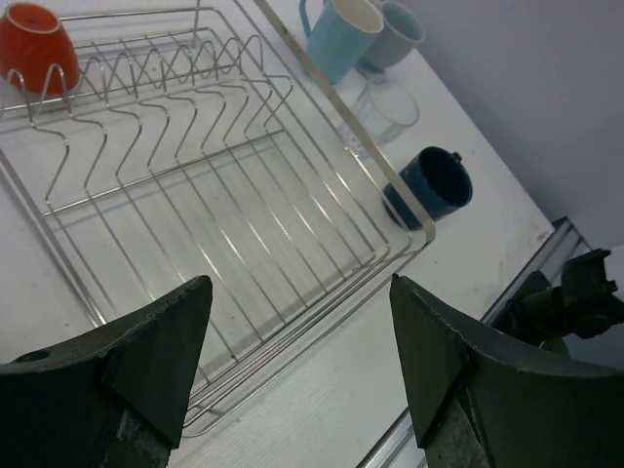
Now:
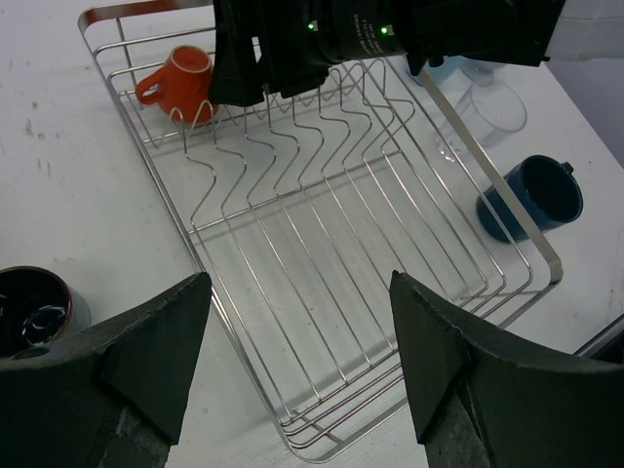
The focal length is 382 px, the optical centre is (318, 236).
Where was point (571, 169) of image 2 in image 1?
[460, 158]
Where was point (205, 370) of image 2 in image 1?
hidden
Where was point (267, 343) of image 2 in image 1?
hidden
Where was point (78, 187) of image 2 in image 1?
out of view
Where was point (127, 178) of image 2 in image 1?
out of view
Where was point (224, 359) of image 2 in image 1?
hidden
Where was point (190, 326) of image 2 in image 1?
on the gripper
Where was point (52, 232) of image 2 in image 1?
out of view
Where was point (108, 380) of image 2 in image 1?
on the gripper
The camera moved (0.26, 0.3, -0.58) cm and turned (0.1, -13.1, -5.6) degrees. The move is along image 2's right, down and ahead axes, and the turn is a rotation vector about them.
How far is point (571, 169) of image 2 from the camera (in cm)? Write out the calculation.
Match in image 1: (460, 158)
Lens distortion: small
With the camera's turn undone = (460, 158) rotated by (-0.1, 13.1, 5.6) degrees = (579, 170)
Disparity in x = 579 - 571 = 8 px, too small to triangulate
Depth by eye ~ 47.9 cm
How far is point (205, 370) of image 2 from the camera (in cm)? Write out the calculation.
Match in image 1: hidden, so can't triangulate
Depth by eye ~ 34.0 cm
